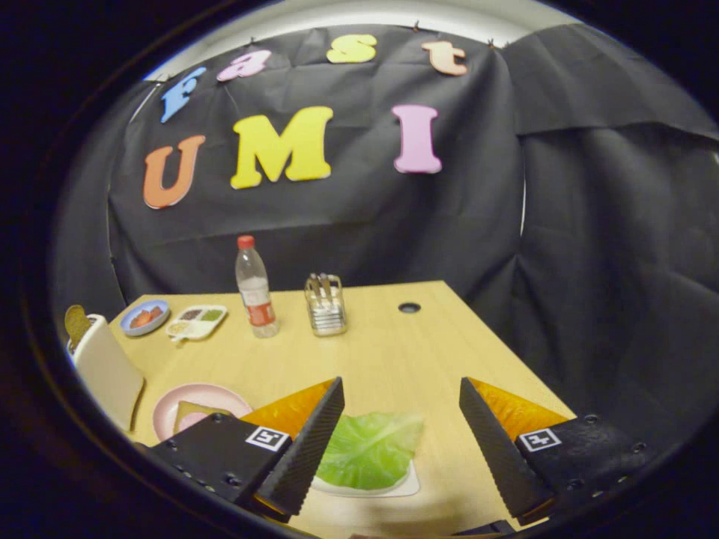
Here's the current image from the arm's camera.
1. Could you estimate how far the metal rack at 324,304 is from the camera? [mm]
473 mm
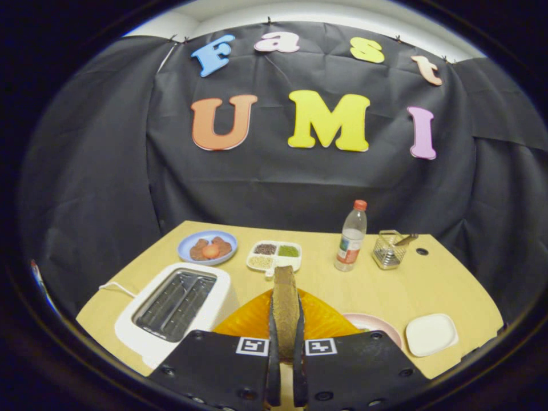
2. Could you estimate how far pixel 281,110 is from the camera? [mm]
696 mm
